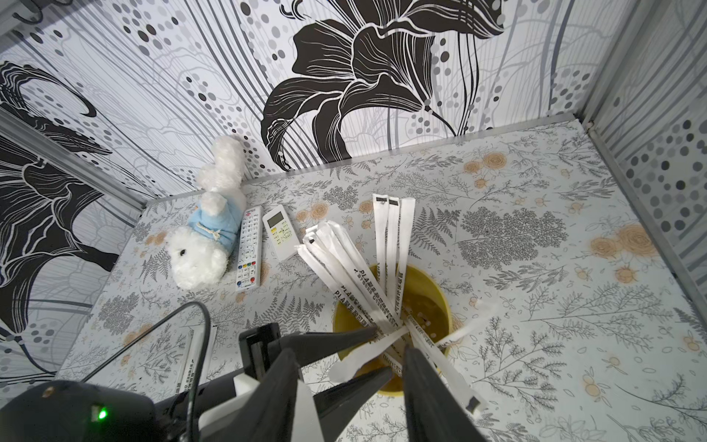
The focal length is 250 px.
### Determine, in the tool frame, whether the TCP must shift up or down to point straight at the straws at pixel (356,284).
Down.

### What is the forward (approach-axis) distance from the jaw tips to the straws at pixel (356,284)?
Around 14.1 centimeters.

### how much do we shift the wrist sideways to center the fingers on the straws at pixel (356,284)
Right 0.5 centimeters.

